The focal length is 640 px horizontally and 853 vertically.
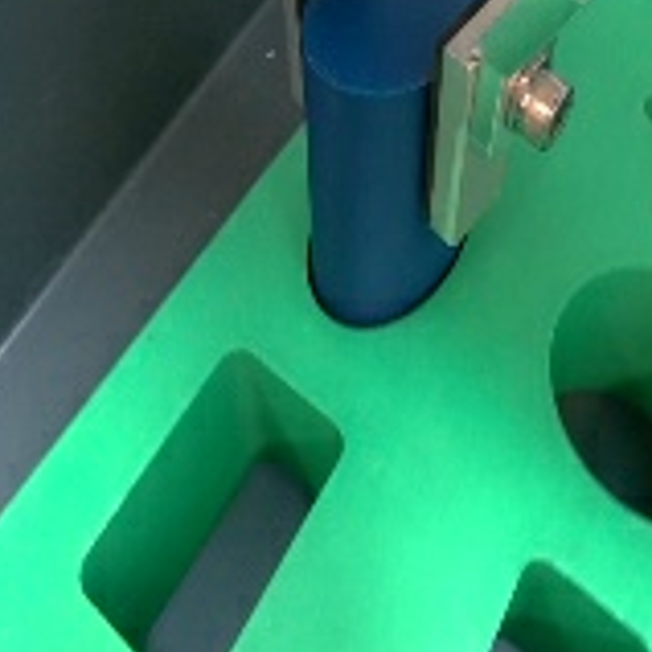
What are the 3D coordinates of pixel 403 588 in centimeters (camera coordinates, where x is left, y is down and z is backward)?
(-1.6, 3.9, -13.0)

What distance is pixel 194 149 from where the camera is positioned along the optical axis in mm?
249

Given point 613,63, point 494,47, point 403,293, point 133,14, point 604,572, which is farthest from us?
point 133,14

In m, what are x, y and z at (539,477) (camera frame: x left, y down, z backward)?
(-0.046, 0.024, -0.136)

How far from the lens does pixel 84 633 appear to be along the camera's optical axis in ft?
0.43

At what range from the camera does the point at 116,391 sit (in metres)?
0.15

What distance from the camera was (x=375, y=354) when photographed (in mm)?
151

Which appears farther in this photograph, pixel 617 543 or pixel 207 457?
pixel 207 457

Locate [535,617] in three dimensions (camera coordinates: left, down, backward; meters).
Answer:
(-0.048, 0.050, -0.148)

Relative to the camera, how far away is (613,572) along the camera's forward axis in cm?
12.7

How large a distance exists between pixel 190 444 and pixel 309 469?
3.3 cm

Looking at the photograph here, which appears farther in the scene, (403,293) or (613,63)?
(613,63)

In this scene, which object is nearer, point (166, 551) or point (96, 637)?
point (96, 637)

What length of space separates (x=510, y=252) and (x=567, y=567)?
0.195ft

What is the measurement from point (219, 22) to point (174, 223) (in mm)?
75

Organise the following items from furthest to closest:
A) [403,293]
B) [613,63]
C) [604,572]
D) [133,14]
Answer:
[133,14], [613,63], [403,293], [604,572]

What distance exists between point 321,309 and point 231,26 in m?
0.15

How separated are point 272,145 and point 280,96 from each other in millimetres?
22

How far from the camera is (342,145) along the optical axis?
12.1 cm

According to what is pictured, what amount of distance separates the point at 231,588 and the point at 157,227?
0.10 m

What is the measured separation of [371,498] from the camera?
138 mm

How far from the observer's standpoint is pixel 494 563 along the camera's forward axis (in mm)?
130

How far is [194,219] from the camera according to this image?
0.768 feet
